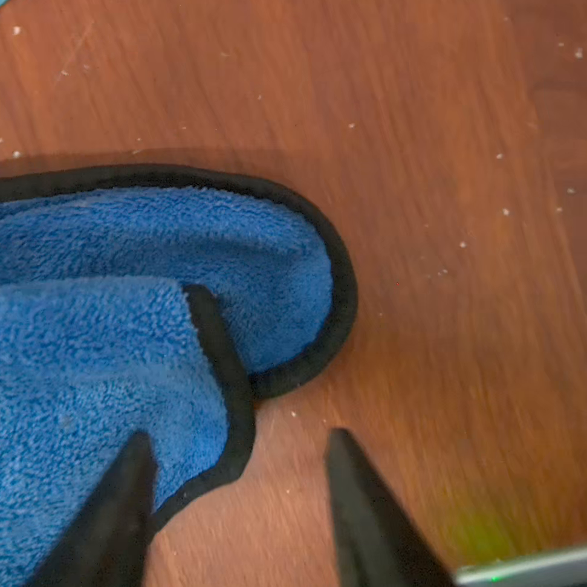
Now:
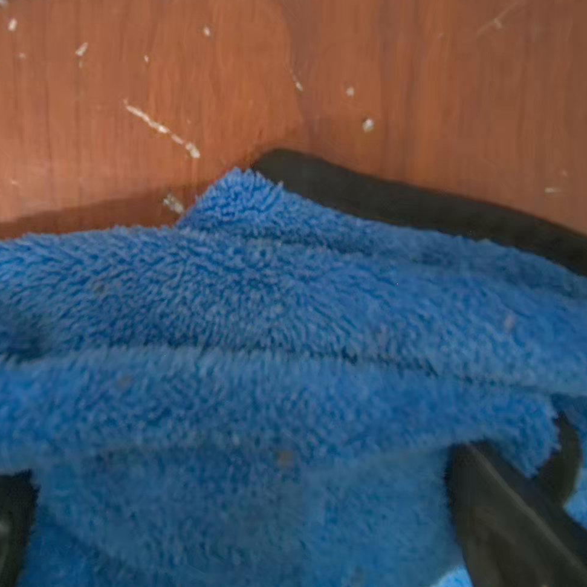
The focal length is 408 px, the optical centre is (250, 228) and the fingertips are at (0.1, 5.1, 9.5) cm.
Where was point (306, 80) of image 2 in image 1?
out of view
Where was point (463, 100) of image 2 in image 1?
[62, 120]
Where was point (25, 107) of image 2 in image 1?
out of view
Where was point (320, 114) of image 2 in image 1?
out of view
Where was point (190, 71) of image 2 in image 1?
out of view
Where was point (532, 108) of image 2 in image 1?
[103, 110]
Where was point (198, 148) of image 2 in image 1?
out of view
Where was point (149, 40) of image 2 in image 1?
out of view
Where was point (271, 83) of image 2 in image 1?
out of view
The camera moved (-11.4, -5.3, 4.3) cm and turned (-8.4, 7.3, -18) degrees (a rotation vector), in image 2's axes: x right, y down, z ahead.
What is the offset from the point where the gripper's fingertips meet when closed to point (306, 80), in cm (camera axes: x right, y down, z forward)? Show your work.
Match in image 1: out of view, so can't triangulate
Estimated depth ≈ 8.6 cm
Right of the camera ≈ 1.2 cm
Down from the camera ≈ -2.9 cm
Offset = (right, down, depth) - fingertips = (1.2, -2.9, 8.6) - (0.1, 5.1, 9.5) = (1.1, -8.0, -0.9) cm
Between the fingers? no
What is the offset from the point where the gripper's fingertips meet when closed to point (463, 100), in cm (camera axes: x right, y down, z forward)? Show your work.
Match in image 1: (62, 120)
Lens distortion: small
With the camera's turn undone = (62, 120) rotated by (8.4, -7.3, 18) degrees = (40, -26)
Parallax in x = 40 - 463 = -423 px
Pixels from centre = 40 - 250 = -210 px
Depth = (focal length × move right - pixels from centre × move ahead) / parallax = (408 × (-11.4) - (-210) × 4.3) / (-423) = (-4651.2 - (-903)) / (-423) = -3748.2 / (-423) = 8.9 cm
Right of the camera ≈ 4.6 cm
Down from the camera ≈ -2.6 cm
Offset = (right, down, depth) - fingertips = (4.6, -2.6, 8.9) - (0.1, 5.1, 9.5) = (4.5, -7.7, -0.6) cm
Between the fingers? no
